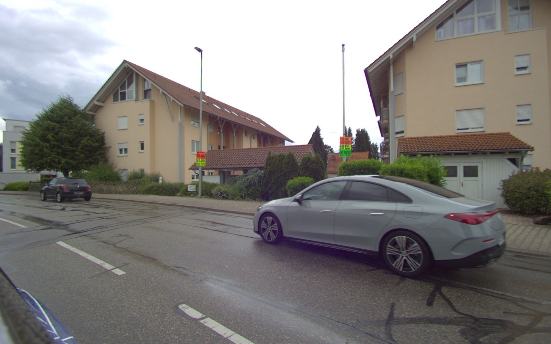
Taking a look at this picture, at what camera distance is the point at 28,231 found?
7487 millimetres

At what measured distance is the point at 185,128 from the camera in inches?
1111

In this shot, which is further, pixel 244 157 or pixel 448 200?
pixel 244 157

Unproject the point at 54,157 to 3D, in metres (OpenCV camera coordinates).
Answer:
(-20.24, -1.22, 26.80)

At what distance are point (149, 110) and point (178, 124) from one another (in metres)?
3.58

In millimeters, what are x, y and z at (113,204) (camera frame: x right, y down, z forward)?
(-8442, 1729, 15302)

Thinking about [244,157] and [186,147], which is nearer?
[244,157]

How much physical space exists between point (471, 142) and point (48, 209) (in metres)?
19.6

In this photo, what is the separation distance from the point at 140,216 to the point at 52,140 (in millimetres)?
23094

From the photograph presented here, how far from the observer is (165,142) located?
2894 centimetres

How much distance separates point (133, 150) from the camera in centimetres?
2982

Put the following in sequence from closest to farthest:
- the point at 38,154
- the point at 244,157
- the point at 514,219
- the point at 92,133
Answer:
the point at 514,219, the point at 244,157, the point at 38,154, the point at 92,133

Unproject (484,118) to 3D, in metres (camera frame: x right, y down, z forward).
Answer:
(12.45, -2.97, 16.73)

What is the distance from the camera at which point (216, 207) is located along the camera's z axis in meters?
12.8

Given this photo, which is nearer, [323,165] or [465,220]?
[465,220]

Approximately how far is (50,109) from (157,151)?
35.2 feet

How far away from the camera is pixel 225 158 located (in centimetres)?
2098

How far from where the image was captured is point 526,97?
16.0m

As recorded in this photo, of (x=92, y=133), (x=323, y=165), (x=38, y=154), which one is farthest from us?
(x=92, y=133)

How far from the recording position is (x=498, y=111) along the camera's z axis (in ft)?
53.8

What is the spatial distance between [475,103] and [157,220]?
1107 inches

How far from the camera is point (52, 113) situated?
27742 millimetres

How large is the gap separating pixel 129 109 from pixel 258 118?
96.3 ft
